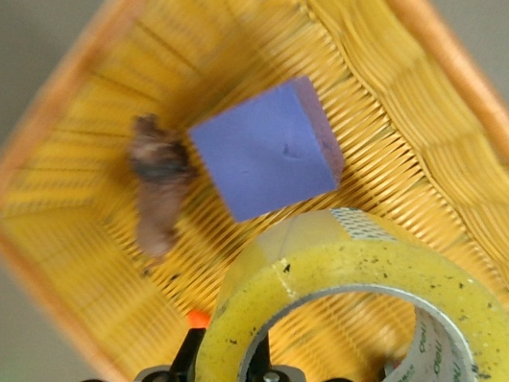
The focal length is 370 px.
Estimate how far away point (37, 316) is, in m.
0.34
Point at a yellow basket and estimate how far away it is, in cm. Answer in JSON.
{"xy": [443, 163], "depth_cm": 21.1}
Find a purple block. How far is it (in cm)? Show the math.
Pixel: (270, 151)
Edges: (247, 101), (294, 203)
Apparent span = √((294 - 247)² + (203 - 101)²) = 112 px
True span ≈ 5.7 cm
Distance = focal length · true span / apparent span = 370 · 5.7 / 112 = 18.8 cm
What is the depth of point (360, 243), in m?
0.11
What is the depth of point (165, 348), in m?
0.29
